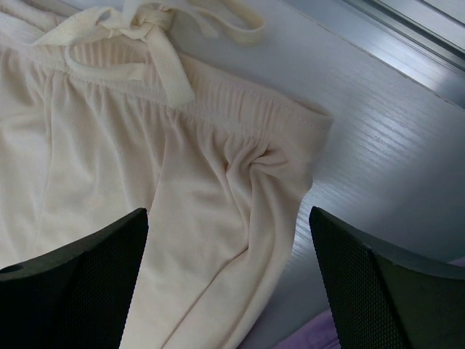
Where in the image do you see a tied drawstring, and how far from the camera (in cm)? (Use "missing" if it's out of view.)
(146, 29), 15 centimetres
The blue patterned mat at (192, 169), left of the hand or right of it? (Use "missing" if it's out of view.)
missing
Locate the trousers with one point. (Use "missing" if it's out of view.)
(109, 160)
